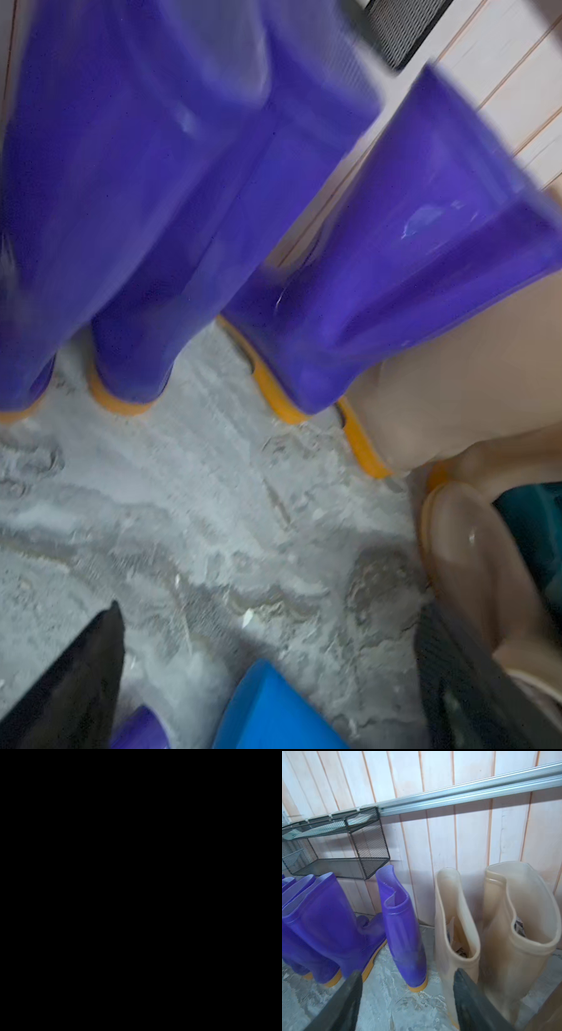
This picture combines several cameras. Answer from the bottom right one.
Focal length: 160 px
Q1. For the standing beige boots @ x=516, y=925, what's the left/right correction for the gripper (millimeters)? No need to be exact.
A1. 116 right

Q2. By how much should the gripper move forward to bring its tips level with the standing beige boots @ x=516, y=925 (millimeters)? No need to be exact.
A2. 74

